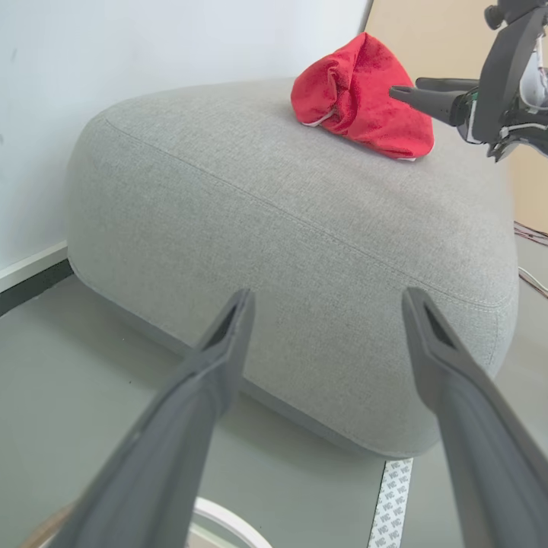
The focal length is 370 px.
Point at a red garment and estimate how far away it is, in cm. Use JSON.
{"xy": [342, 101], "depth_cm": 45.4}
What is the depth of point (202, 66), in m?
0.684
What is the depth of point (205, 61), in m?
0.682
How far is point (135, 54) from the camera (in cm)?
54.7
